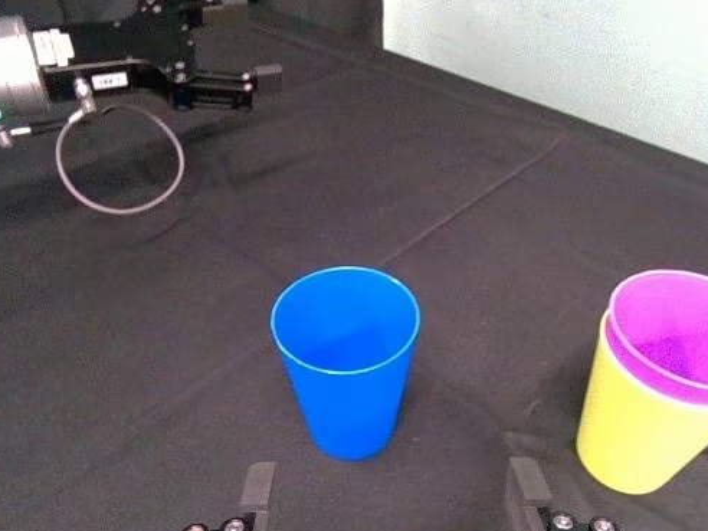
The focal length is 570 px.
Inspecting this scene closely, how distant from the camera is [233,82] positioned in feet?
1.253

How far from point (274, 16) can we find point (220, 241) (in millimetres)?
513

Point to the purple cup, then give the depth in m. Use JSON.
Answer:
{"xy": [697, 336], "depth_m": 0.247}

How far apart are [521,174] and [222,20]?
26.6cm

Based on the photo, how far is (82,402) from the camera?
312 mm

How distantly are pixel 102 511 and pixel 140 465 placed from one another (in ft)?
0.088

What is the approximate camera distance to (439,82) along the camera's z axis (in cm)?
62.7

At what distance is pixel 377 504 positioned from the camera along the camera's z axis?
0.262m

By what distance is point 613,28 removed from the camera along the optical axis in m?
0.754

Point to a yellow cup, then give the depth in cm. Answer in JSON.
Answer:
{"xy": [638, 436], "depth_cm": 22.6}

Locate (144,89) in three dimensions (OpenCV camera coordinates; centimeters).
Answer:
(-14.0, -11.7, 38.5)

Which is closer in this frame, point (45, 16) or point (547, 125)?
point (547, 125)

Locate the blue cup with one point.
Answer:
(347,363)

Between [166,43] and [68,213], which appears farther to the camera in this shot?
[68,213]

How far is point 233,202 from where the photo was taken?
46.0 centimetres

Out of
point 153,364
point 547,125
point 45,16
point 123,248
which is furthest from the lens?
point 45,16

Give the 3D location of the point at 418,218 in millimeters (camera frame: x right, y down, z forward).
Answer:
(49, -36, 436)

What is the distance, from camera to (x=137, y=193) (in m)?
0.471

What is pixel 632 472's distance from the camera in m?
0.245

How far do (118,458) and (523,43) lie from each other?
81.4cm
